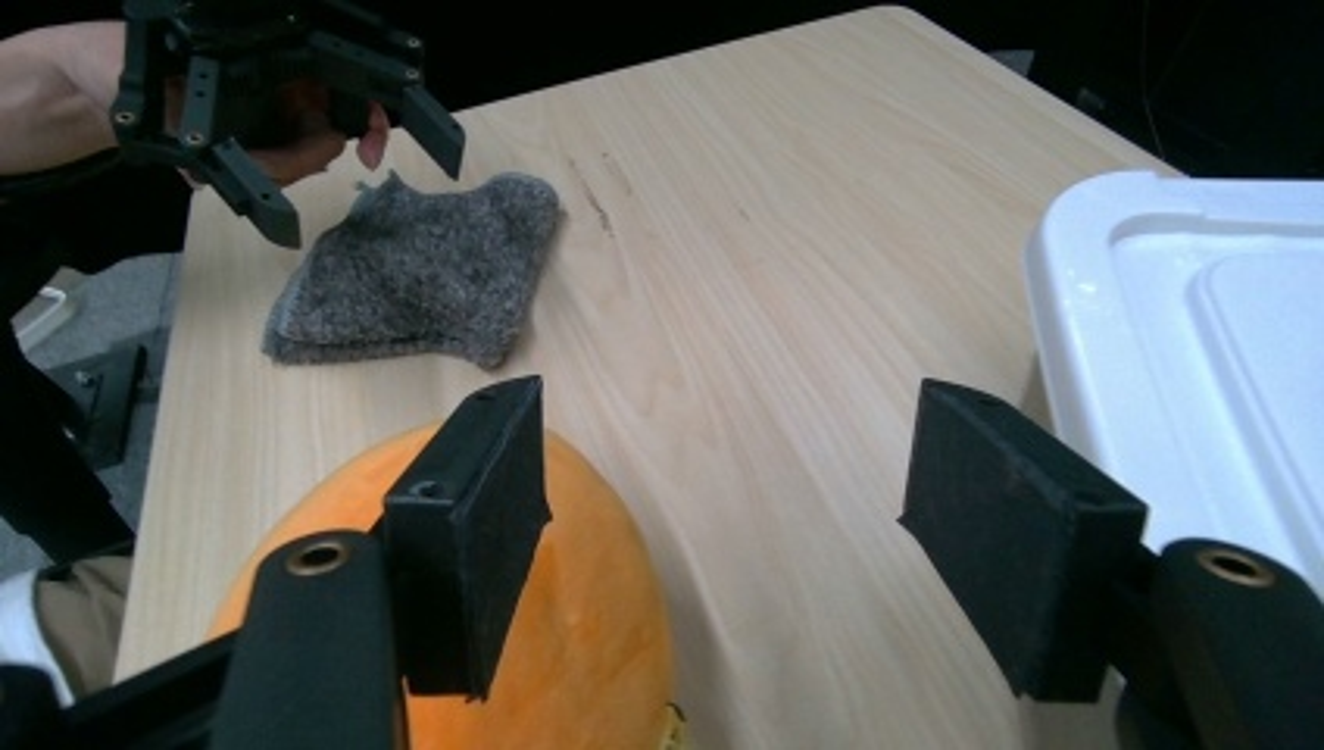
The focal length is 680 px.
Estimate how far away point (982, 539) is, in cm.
8.4
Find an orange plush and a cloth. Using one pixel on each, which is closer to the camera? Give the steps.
Orange plush: at (585, 679), depth ≈ 17.6 cm
Cloth: at (416, 276), depth ≈ 34.6 cm
Depths: 17.6 < 34.6
Answer: orange plush
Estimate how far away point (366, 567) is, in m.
0.063
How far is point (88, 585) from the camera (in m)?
0.373
